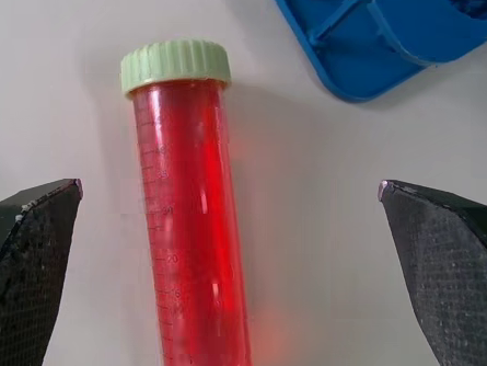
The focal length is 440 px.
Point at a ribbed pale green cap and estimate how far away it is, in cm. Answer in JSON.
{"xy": [174, 59], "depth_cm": 12.8}
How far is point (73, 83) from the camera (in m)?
0.152
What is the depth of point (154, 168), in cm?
13.3
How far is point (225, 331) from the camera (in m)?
0.131
